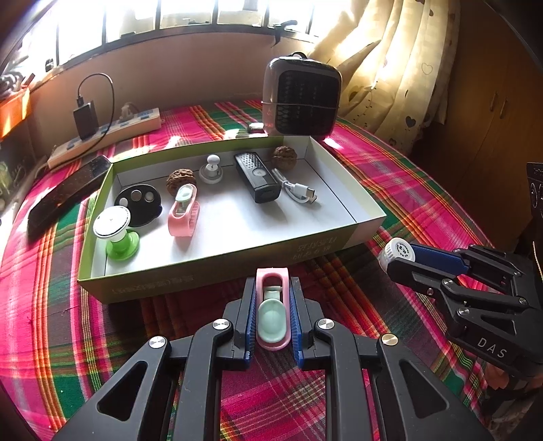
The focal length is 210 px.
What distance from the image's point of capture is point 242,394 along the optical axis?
0.316 ft

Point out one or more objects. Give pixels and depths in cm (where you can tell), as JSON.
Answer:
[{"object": "dark phone", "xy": [68, 194]}, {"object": "green-based stand", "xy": [116, 230], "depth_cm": 11.9}, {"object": "white cable", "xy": [295, 188]}, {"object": "small heater", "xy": [301, 99], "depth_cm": 25.0}, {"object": "charger", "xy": [86, 120]}, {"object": "open green-and-white box", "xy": [217, 268], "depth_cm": 12.6}]

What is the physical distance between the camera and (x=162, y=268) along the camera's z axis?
0.11 m

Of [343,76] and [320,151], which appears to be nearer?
[320,151]

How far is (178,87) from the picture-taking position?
38.5cm

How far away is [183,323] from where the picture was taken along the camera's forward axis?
0.12m

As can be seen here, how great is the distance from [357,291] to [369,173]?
0.20 meters

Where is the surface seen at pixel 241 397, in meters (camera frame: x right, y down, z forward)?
(-0.018, 0.100, 0.095)

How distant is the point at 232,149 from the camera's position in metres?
0.22

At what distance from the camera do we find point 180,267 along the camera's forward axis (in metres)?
0.11

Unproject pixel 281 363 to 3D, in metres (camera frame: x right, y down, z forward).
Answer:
(0.006, 0.084, 0.112)

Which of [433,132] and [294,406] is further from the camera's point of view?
[433,132]

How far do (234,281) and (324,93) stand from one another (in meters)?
0.27

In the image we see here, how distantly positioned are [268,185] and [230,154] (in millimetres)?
73

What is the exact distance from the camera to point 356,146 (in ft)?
1.12

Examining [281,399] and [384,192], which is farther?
[384,192]

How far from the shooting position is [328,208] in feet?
0.68

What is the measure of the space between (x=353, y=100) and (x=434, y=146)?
51.7 cm
